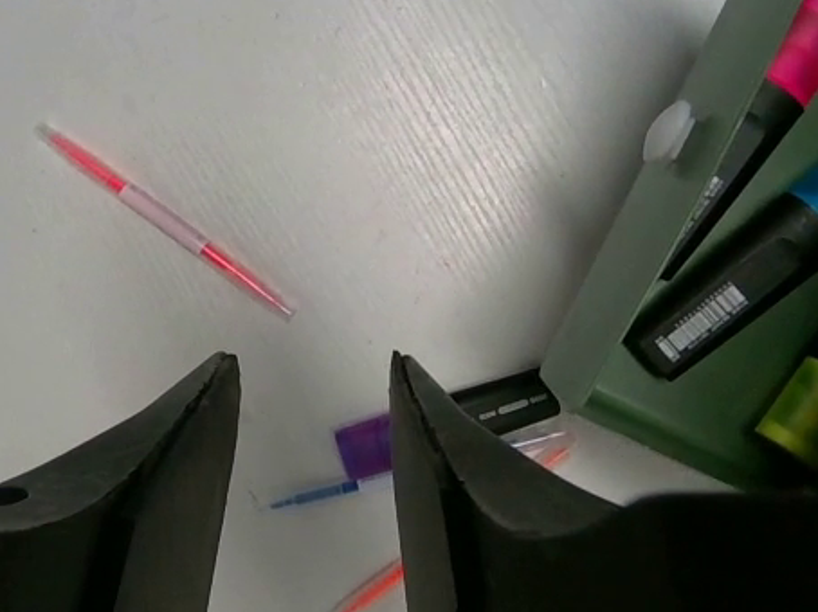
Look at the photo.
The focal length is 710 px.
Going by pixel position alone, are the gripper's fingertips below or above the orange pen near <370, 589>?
Above
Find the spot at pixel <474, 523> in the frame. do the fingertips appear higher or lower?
Higher
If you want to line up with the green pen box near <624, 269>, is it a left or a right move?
Right
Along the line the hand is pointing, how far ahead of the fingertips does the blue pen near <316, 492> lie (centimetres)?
Roughly 6.2 cm
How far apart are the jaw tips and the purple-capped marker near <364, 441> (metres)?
Roughly 0.193 m
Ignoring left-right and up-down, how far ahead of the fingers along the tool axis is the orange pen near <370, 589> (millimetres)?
Roughly 25 mm
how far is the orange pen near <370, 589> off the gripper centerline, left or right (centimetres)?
2.0 cm to the right
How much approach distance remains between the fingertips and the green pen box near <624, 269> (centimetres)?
Roughly 6.3 cm
